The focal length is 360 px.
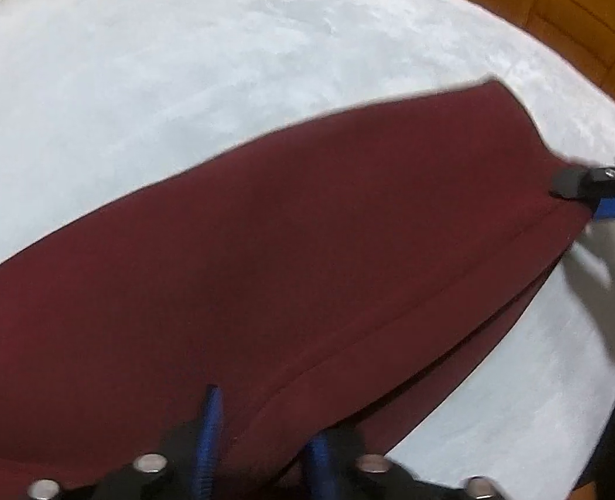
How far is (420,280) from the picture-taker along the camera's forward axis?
14.9 cm

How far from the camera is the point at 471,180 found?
19.1 cm

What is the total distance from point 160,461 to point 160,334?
65 mm

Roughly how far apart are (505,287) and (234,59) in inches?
10.04

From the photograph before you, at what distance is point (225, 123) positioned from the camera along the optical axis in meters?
0.21

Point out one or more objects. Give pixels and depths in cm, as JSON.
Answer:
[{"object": "pale blue bed", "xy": [157, 80], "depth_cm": 24.7}]

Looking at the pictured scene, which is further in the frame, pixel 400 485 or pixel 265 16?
pixel 265 16

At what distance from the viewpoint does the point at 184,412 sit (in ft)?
0.37

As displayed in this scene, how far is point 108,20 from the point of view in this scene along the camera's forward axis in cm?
35.0

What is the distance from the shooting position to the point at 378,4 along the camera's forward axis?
371 mm

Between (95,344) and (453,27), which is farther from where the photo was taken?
(453,27)

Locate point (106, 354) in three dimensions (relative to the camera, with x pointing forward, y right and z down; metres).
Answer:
(0.117, -0.076, 0.038)

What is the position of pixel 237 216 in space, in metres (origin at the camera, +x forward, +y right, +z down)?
(0.153, -0.030, -0.015)

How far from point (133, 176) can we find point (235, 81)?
111 mm

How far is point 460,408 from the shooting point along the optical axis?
0.13 m

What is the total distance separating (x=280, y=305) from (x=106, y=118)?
19.7cm

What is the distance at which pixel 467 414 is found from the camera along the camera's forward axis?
0.428 ft

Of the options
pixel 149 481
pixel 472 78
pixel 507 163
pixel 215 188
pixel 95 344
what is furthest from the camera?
pixel 472 78
